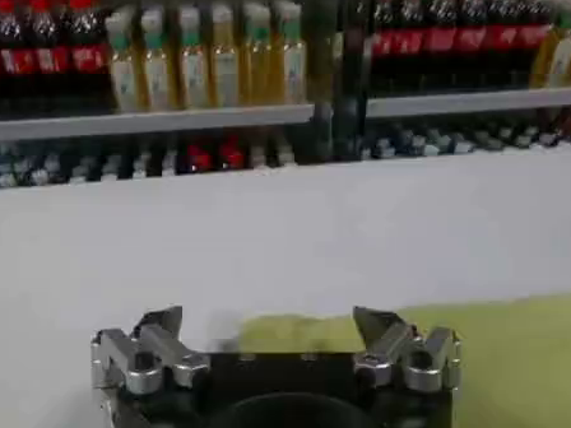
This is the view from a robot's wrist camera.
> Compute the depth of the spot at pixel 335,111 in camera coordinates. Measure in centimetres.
around 88 centimetres
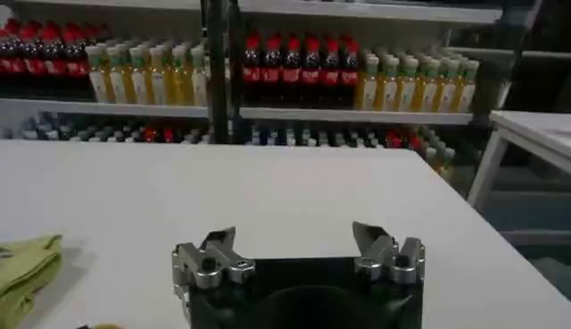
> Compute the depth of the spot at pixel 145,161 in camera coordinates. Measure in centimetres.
around 55 centimetres
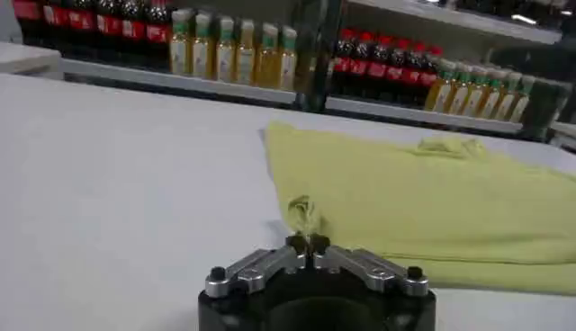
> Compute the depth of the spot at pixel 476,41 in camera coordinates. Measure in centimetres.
around 144 centimetres
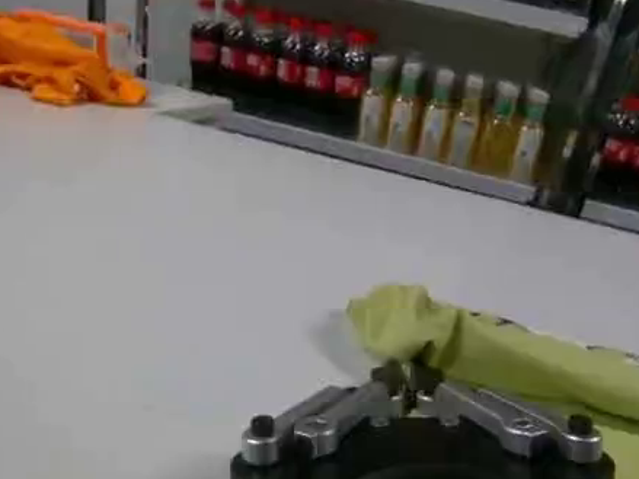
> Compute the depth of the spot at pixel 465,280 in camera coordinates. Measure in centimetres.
around 35 centimetres
